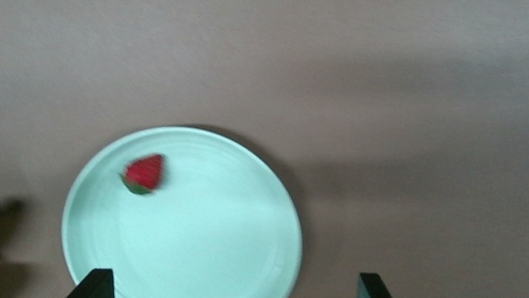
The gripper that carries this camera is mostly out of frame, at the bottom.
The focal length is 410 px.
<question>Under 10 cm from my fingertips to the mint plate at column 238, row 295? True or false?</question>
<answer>False.</answer>
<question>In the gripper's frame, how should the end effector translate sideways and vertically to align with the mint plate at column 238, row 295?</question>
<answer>Left: 1.2 cm; down: 9.5 cm.</answer>
